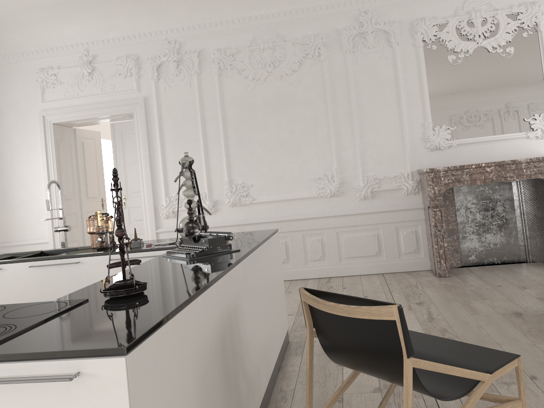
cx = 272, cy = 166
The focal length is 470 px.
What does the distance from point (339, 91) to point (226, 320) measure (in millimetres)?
4437

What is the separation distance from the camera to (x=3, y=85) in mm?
6698

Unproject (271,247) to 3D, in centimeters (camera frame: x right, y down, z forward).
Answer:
(0, 58, 333)

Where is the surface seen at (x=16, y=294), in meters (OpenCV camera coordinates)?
(-1.84, 0.92, 3.38)

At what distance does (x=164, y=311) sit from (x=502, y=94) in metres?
5.45

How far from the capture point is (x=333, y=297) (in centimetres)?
192

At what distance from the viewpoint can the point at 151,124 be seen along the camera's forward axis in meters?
6.35

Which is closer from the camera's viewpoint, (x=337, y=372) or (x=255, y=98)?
(x=337, y=372)

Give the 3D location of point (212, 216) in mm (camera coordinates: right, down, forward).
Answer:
(-781, 660, 6193)

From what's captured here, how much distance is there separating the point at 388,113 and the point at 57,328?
5.11 metres

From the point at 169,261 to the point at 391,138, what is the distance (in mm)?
4035

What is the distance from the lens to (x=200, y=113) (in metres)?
6.22

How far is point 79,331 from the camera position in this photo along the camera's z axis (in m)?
1.29

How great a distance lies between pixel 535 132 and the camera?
18.4ft

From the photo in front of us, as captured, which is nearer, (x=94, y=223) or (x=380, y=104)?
(x=94, y=223)

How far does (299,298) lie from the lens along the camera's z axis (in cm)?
503

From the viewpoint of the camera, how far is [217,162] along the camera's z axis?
20.4 ft

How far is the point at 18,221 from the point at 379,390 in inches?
227

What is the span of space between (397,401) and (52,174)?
5592mm

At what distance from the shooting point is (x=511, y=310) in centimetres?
389

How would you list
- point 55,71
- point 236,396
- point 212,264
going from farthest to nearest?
point 55,71 → point 212,264 → point 236,396

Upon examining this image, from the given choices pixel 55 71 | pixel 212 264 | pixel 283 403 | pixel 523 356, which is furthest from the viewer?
pixel 55 71
